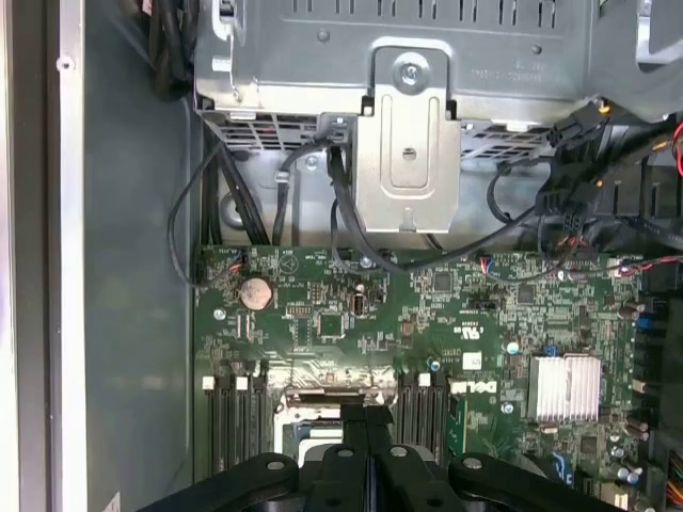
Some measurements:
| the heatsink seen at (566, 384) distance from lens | 28.4 centimeters |
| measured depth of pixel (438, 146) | 19.7 centimeters |
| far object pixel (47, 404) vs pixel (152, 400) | Pixel (152, 400) |
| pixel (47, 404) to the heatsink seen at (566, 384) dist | 29.2 centimeters |
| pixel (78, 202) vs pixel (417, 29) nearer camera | Pixel (78, 202) |
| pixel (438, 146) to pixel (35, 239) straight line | 16.1 centimeters |
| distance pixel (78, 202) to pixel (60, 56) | 4.1 centimeters |
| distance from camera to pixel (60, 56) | 11.9 centimeters |
